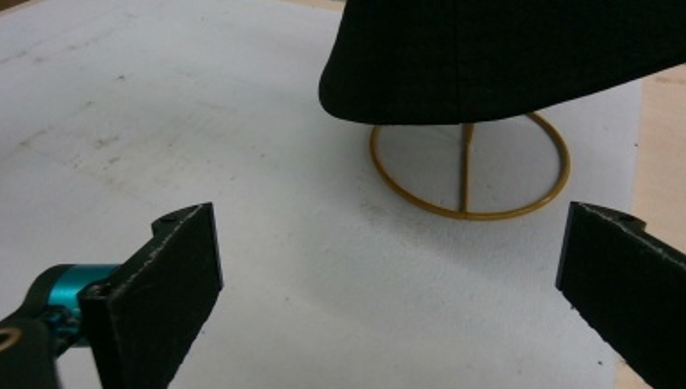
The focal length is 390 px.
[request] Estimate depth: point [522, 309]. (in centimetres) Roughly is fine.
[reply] ~21 centimetres
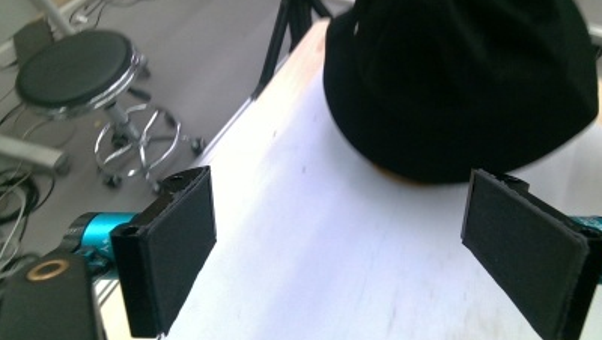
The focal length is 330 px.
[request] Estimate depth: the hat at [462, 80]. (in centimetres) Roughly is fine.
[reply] ~26 centimetres
